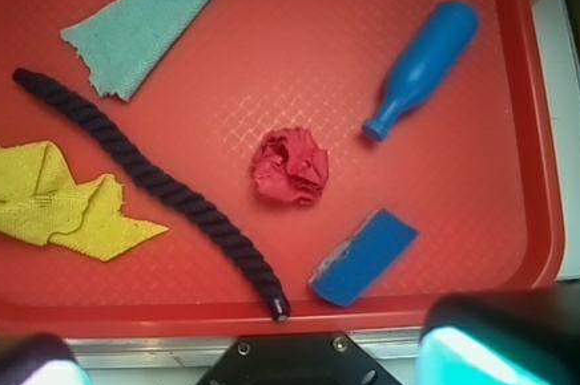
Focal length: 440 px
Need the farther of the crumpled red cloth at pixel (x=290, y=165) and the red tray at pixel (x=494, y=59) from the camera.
The red tray

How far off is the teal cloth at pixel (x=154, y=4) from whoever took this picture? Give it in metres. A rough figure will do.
0.30 metres

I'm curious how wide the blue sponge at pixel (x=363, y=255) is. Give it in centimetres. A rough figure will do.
3 centimetres

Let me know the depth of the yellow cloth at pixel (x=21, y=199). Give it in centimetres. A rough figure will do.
26 centimetres

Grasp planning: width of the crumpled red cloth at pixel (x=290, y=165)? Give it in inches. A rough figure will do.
2 inches

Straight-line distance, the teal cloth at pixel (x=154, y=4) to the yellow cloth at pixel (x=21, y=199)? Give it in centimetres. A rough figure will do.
16 centimetres

